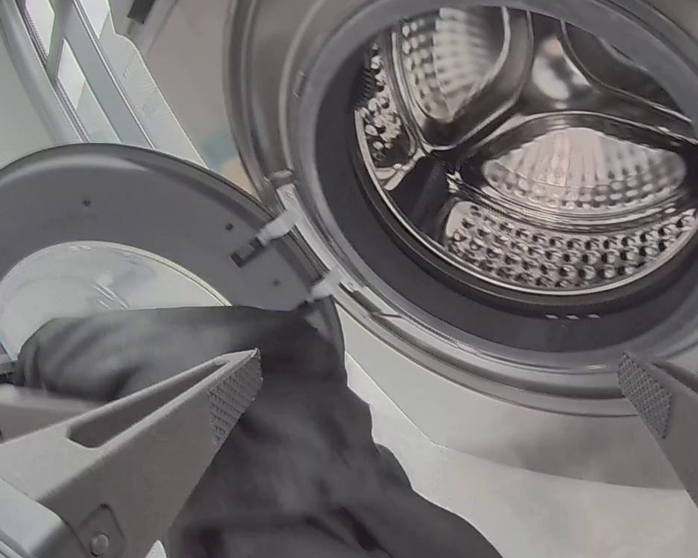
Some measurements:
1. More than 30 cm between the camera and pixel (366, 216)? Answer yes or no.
Yes.
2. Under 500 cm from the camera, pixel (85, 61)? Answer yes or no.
Yes.
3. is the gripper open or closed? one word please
open
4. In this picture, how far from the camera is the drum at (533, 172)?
49.6 cm.
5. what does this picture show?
a gripper in front of an open front-loading washing machine with an empty metal drum, with dark fabric hanging by the open door.
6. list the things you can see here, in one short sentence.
there's a washing machine with its round door, a metal drum, some dark fabric and two gripper fingers.
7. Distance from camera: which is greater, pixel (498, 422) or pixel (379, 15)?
Pixel (498, 422).
